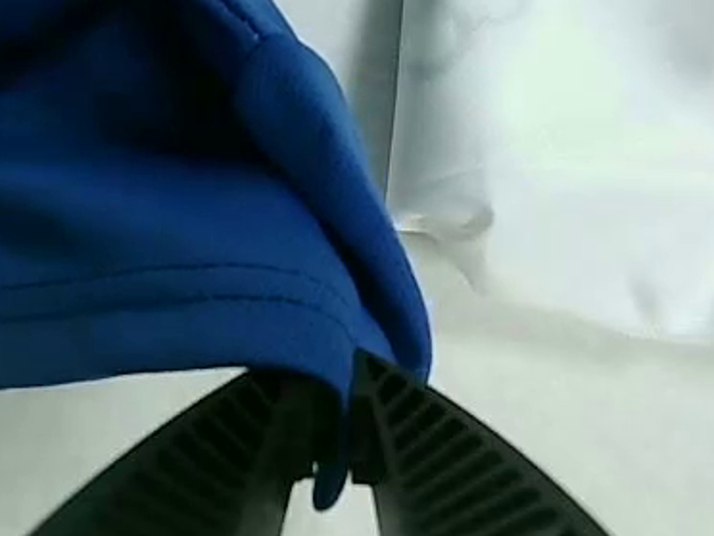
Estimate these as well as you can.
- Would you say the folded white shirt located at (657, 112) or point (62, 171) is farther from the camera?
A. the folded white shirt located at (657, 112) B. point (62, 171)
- A
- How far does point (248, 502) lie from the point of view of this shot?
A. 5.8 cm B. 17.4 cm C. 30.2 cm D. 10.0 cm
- D
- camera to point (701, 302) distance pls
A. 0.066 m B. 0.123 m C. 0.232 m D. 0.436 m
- C
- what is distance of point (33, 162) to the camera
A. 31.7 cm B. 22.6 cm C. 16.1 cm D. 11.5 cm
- C
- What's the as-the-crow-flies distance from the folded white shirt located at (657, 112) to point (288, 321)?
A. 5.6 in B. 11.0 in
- A
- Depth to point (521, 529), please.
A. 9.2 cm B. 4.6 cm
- A
